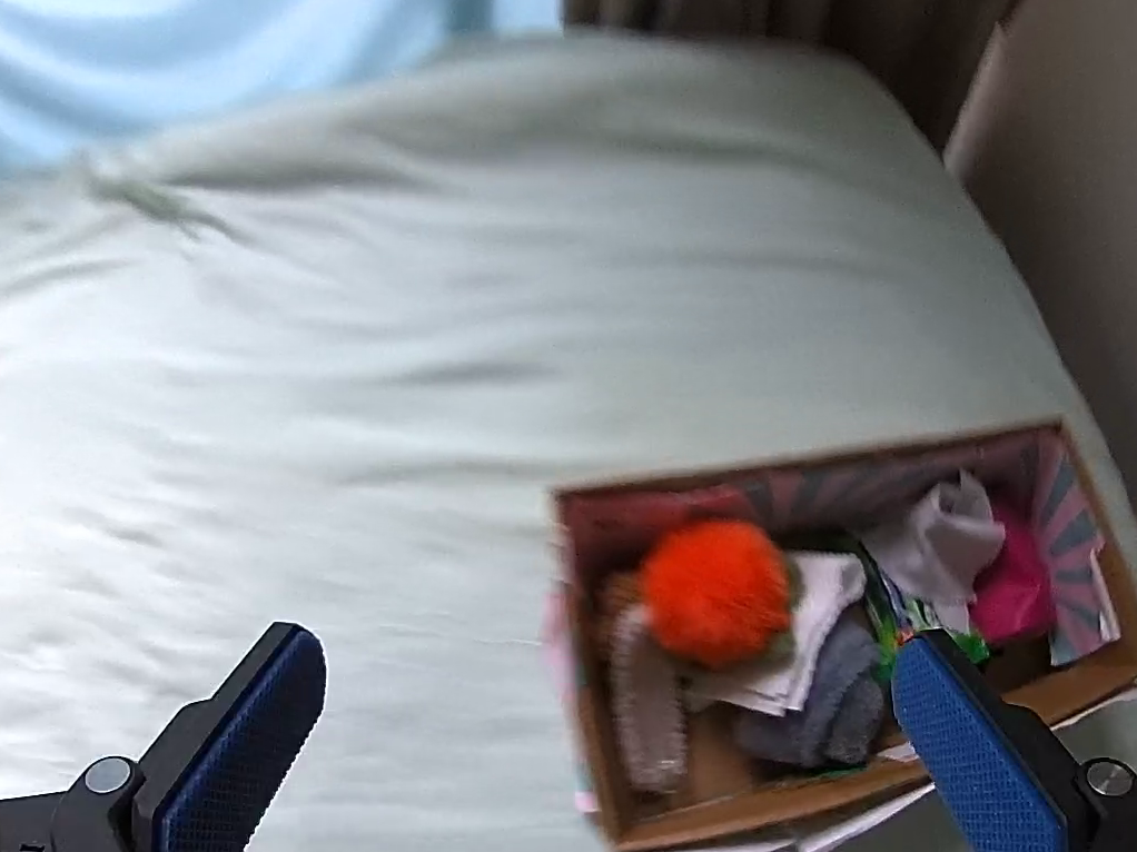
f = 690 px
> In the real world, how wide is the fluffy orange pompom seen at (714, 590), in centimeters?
7.5 centimeters
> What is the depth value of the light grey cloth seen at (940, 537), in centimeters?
35.2 centimeters
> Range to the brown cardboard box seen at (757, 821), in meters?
0.256 meters
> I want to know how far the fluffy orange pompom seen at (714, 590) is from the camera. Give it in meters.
0.312 meters
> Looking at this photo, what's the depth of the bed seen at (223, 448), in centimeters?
43.6 centimeters
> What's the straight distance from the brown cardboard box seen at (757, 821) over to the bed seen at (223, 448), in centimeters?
41.6 centimeters
